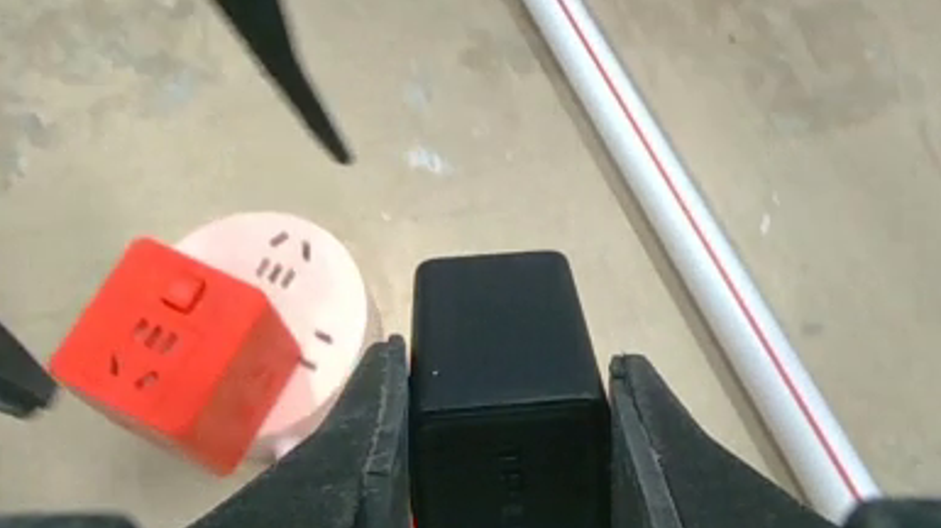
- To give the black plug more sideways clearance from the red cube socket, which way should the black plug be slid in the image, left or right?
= right
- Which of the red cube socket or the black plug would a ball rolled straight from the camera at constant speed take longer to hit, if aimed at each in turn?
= the red cube socket
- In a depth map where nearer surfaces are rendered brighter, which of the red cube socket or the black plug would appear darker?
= the red cube socket
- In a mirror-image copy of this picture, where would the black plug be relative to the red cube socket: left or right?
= left
